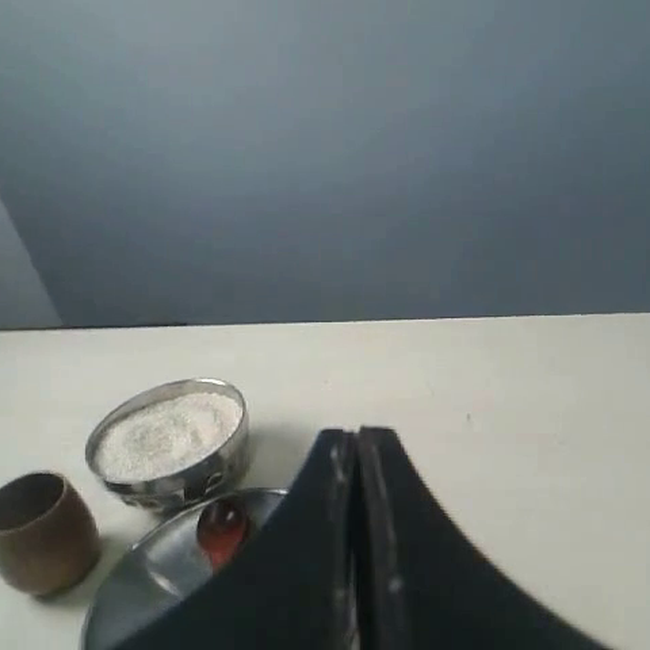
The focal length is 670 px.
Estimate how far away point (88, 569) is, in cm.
52.8
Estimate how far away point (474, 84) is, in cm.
85.3
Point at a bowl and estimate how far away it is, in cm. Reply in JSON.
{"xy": [168, 439], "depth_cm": 57.9}
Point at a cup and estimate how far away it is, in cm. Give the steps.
Location: (39, 532)
Endpoints: (13, 481), (67, 589)
Span in pixels = √((67 - 13)² + (589 - 481)²) = 121 px
Actual span ≈ 9.3 cm
Depth = focal length · actual span / span in pixels = 670 · 9.3 / 121 = 51.5 cm
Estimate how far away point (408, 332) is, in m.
0.775
